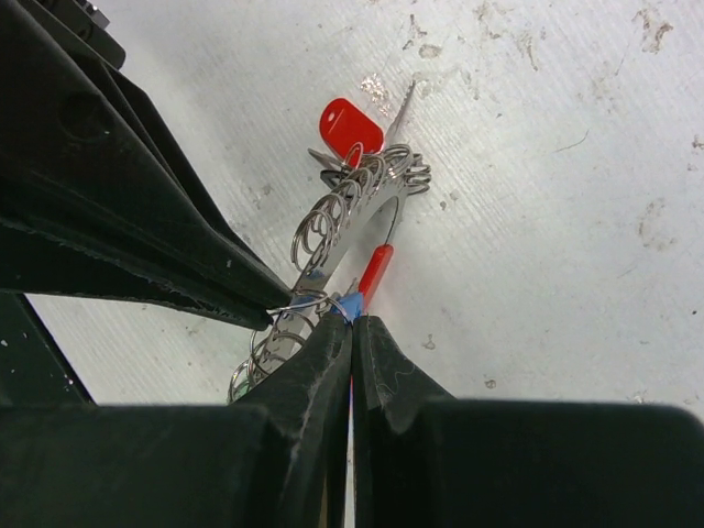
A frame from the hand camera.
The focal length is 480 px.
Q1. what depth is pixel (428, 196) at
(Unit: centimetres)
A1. 24.1 centimetres

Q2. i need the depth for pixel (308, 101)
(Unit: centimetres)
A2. 24.4 centimetres

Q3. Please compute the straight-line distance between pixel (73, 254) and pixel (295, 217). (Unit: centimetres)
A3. 15.9 centimetres

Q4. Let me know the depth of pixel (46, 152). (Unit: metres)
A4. 0.080 metres

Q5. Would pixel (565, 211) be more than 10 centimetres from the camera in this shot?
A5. Yes

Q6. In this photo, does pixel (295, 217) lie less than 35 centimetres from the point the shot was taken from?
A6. Yes

